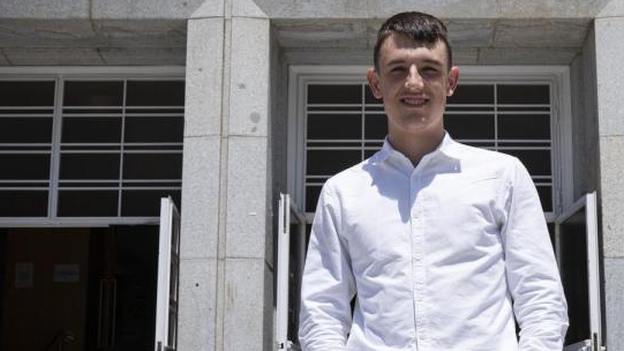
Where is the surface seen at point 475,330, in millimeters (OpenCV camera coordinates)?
(375, 356, 2693)

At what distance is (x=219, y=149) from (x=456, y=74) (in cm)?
542

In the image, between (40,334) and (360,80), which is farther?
(40,334)

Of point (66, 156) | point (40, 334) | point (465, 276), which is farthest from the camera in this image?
point (40, 334)

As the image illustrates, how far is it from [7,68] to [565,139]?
4.44m

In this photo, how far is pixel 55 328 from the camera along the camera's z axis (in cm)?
1650

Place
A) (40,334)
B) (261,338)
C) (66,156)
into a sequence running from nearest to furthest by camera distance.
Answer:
(261,338), (66,156), (40,334)

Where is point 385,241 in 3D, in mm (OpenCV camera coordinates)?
(177, 160, 2841)

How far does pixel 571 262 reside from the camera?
8.57 m

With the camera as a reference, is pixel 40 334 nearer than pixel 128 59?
No

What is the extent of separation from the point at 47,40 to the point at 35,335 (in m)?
8.22

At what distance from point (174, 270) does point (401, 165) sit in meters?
5.53

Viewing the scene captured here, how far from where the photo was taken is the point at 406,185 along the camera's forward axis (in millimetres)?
2930

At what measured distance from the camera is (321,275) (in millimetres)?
2953

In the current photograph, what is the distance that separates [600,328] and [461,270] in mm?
5396

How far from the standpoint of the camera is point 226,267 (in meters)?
8.17

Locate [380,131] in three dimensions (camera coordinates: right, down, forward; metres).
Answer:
(0.54, -0.35, 9.34)

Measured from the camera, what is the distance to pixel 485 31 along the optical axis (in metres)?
8.59

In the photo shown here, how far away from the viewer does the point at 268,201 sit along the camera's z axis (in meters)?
8.35

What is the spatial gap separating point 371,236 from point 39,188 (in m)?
6.98

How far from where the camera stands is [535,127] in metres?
9.22

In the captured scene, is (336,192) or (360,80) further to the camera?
(360,80)

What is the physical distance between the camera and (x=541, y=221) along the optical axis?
284cm
